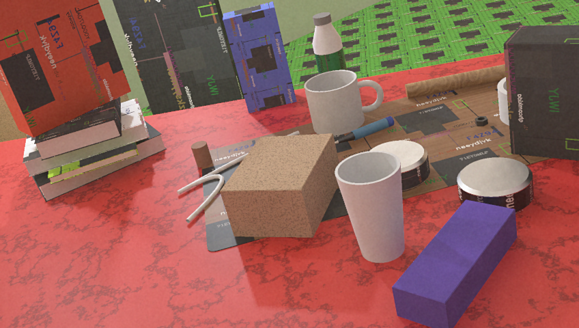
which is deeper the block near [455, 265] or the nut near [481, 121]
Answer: nut
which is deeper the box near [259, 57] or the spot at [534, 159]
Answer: box near [259, 57]
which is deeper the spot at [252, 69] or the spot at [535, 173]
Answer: spot at [252, 69]
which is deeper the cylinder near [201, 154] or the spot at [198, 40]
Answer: spot at [198, 40]
